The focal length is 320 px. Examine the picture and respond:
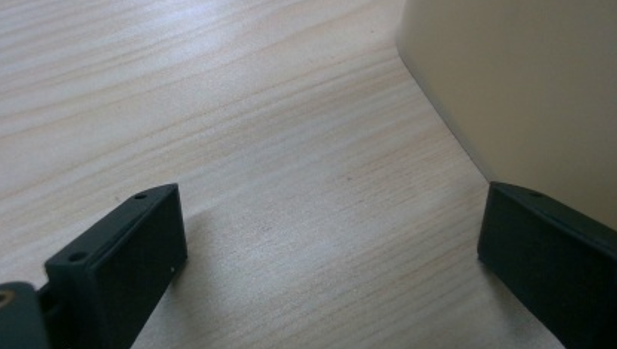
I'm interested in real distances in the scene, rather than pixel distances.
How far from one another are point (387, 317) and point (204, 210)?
0.06 meters

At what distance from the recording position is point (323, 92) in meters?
0.12

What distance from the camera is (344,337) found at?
89 millimetres

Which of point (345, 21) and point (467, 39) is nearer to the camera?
point (467, 39)

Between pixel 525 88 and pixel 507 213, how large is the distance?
0.04m

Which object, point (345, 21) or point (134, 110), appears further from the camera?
point (345, 21)

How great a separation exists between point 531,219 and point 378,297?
0.04m

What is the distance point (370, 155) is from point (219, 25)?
0.287 feet

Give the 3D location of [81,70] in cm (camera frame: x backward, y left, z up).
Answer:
(-12.8, 9.1, 4.2)

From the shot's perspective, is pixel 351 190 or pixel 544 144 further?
pixel 351 190

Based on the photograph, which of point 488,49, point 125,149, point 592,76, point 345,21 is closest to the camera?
point 592,76

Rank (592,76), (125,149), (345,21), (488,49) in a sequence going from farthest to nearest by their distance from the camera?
(345,21), (125,149), (488,49), (592,76)

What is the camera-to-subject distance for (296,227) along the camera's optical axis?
0.335 ft

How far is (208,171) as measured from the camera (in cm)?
11.0

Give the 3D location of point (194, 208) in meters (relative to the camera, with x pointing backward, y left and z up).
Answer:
(-0.104, 0.037, -0.011)

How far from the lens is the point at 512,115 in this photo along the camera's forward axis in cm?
9.2

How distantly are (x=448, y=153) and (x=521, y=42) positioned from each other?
0.04 metres

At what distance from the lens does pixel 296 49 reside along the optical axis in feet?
0.44

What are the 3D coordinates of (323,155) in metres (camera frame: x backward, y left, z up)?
(-0.113, -0.005, 0.007)

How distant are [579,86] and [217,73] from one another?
0.11 meters

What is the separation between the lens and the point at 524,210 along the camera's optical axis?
72 mm

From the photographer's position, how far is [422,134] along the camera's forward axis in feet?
0.38

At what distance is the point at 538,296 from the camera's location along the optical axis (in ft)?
0.23
